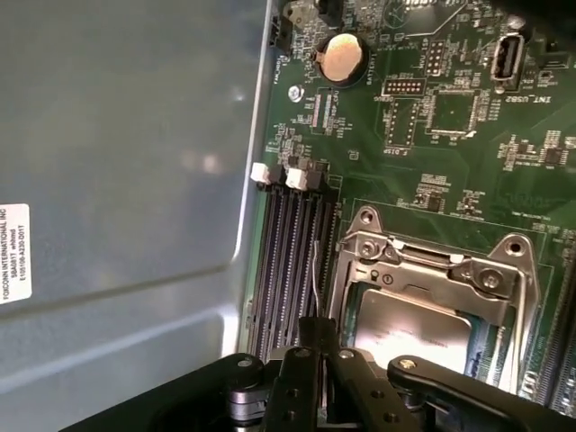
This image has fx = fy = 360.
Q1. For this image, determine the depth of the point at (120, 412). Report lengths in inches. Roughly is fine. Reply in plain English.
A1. The camera sees the point at (120, 412) at a depth of 3 inches.

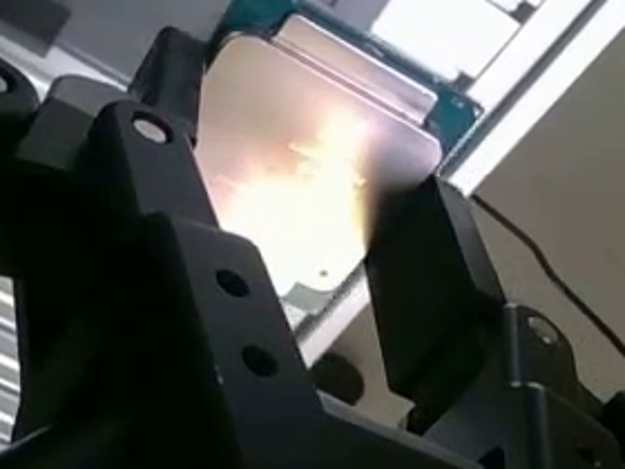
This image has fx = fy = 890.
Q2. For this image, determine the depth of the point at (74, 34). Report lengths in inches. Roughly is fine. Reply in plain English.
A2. The camera sees the point at (74, 34) at a depth of 14 inches.

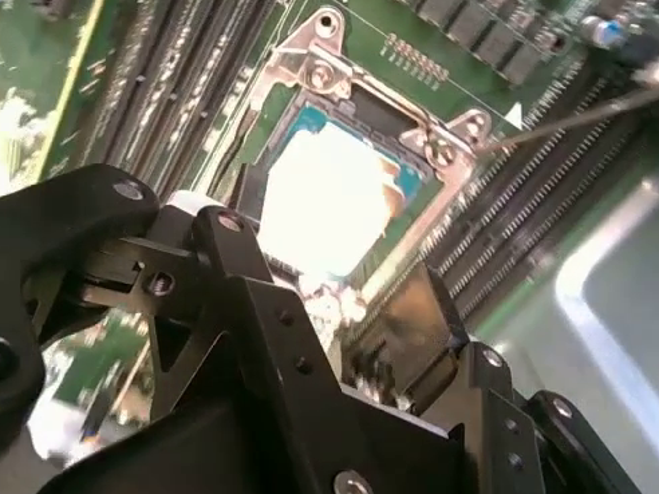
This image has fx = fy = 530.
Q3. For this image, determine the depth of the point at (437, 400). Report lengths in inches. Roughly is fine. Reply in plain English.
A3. The camera sees the point at (437, 400) at a depth of 4 inches.

